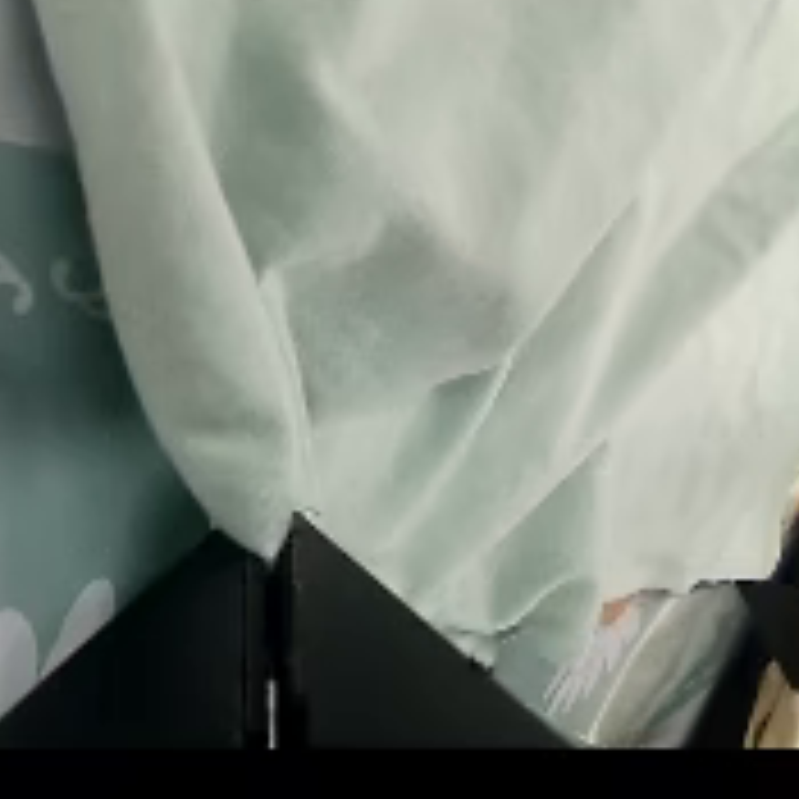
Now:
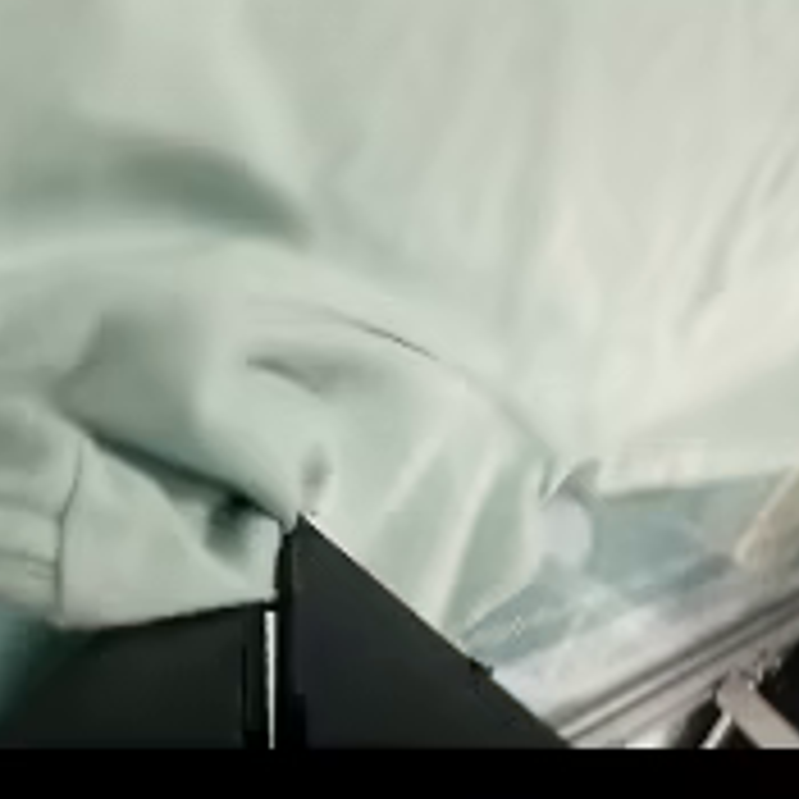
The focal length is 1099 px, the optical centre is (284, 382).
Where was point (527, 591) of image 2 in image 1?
out of view
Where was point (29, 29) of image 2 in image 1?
out of view
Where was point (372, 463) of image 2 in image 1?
out of view
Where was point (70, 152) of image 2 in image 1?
out of view
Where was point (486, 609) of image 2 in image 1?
out of view
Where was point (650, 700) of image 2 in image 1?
out of view
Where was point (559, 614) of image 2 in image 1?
out of view
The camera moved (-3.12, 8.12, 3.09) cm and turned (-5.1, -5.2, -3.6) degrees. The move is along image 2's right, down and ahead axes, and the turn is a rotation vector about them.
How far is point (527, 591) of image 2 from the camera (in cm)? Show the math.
Same point in image 1: out of view, so can't triangulate
Estimated depth ≈ 34.6 cm
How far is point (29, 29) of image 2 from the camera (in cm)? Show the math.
Same point in image 1: out of view, so can't triangulate
Estimated depth ≈ 13.3 cm
